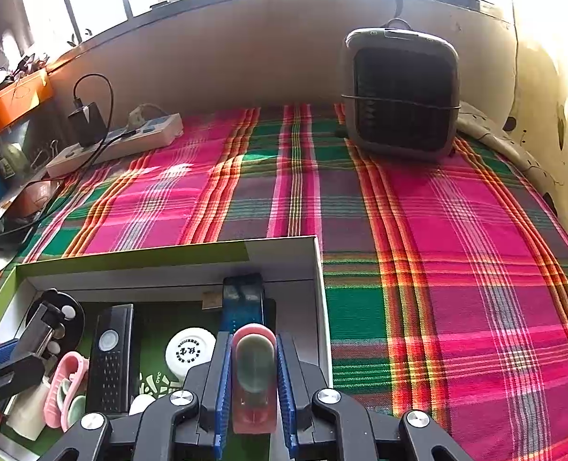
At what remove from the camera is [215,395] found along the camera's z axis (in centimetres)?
7.3

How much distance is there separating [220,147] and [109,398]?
0.295 metres

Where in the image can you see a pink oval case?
(252, 376)

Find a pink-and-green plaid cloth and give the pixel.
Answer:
(465, 258)

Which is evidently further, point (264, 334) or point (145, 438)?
point (264, 334)

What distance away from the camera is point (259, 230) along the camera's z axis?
212 mm

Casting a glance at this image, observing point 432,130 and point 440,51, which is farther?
point 432,130

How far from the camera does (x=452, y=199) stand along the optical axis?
22.6 cm

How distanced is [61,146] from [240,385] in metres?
0.704

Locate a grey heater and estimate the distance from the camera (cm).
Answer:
(400, 91), 23.5 cm

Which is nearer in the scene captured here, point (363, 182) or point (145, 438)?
point (145, 438)

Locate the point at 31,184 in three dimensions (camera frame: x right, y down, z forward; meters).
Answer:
(-0.382, -0.088, 0.321)

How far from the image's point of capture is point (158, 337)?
0.482ft

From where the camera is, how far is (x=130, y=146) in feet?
1.192

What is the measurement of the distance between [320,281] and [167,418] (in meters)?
0.085

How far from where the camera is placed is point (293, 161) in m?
0.283

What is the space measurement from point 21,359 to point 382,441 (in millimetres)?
166

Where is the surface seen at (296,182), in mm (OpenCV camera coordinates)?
(12, -43, 256)

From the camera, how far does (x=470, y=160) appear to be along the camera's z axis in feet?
0.923

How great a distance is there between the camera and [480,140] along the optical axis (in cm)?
31.6
